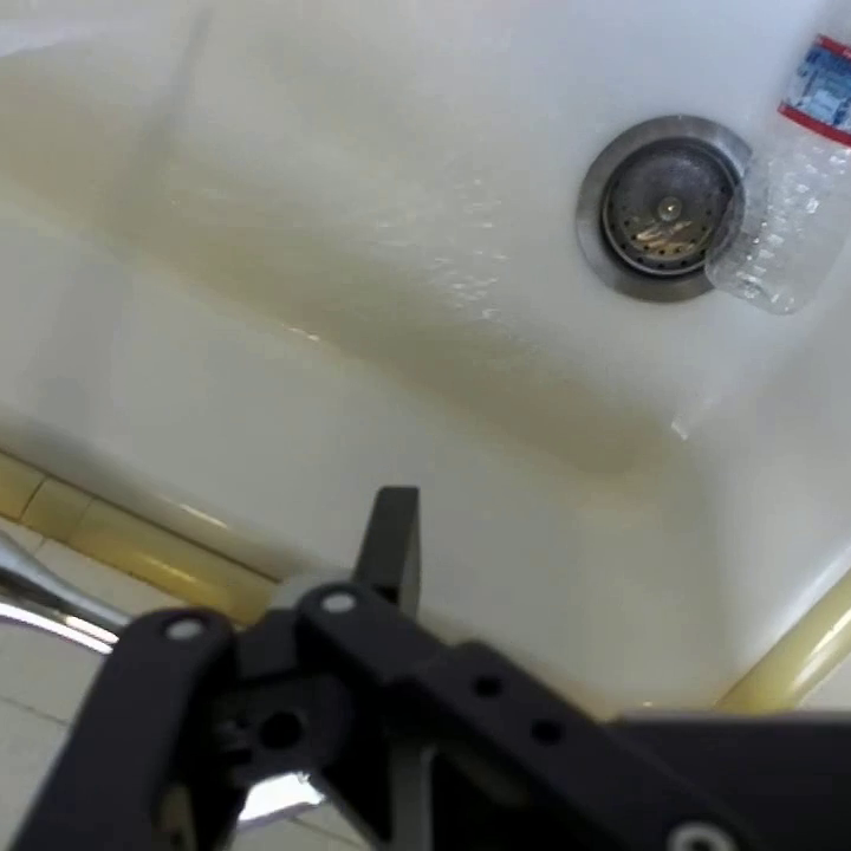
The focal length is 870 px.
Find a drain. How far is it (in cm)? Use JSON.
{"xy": [658, 196], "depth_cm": 51.5}
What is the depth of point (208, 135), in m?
0.51
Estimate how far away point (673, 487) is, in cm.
57.6
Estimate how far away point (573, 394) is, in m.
0.57
